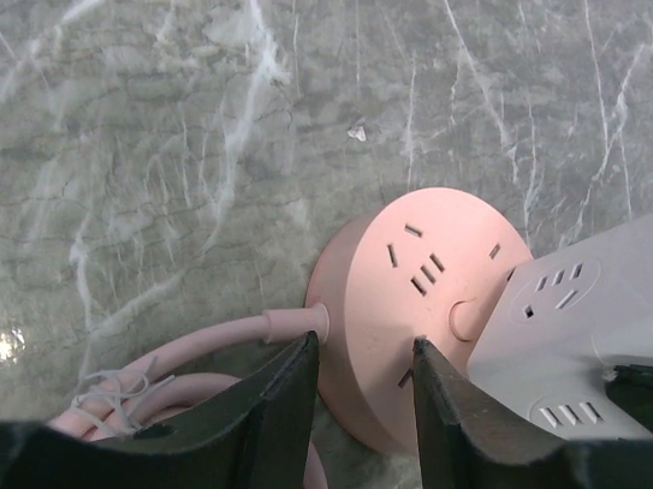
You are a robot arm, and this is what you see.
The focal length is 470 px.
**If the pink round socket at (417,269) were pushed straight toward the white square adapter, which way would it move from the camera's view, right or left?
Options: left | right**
right

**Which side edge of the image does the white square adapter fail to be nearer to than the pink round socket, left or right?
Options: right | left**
left

